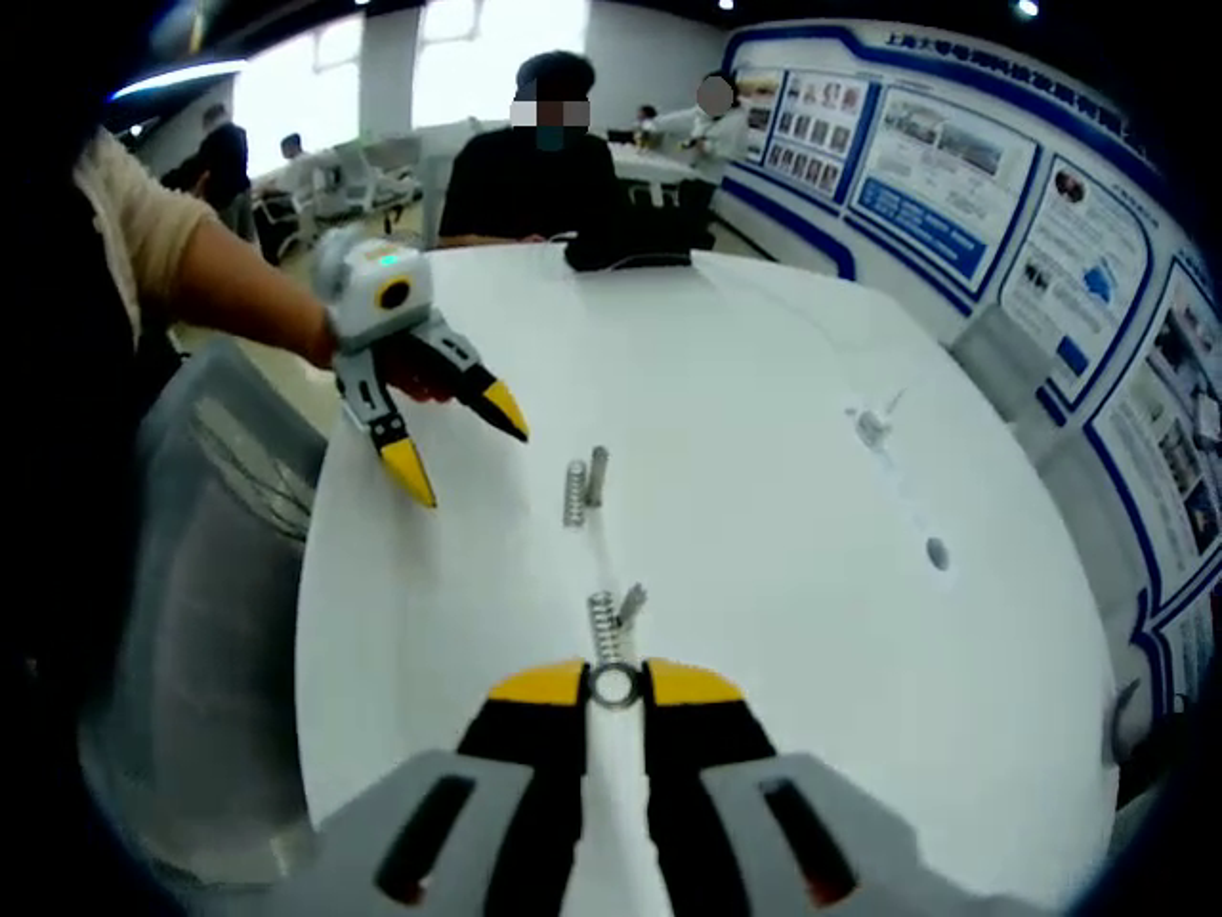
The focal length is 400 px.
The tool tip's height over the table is 5.1 inches.
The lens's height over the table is 10.4 inches.
